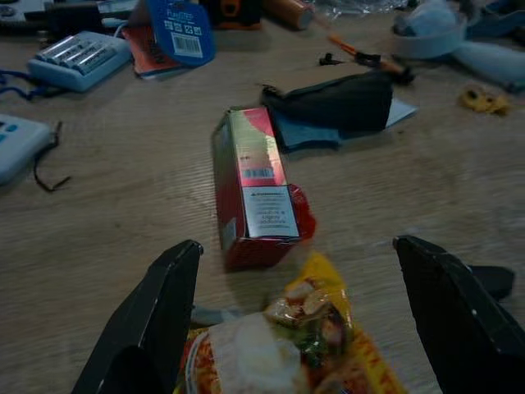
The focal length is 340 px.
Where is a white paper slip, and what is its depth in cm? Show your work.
Pixel: (271, 217)
Edge pixels: (245, 212), (292, 211)
Apparent size = sqrt((292 - 245)^2 + (212 - 211)^2) = 47 px
Physical size ≈ 2.7 cm
Distance from the camera = focal length * physical size / apparent size = 340 * 2.7 / 47 = 19.5 cm
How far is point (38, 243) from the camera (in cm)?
20.4
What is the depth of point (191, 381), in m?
0.121
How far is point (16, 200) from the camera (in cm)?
22.6
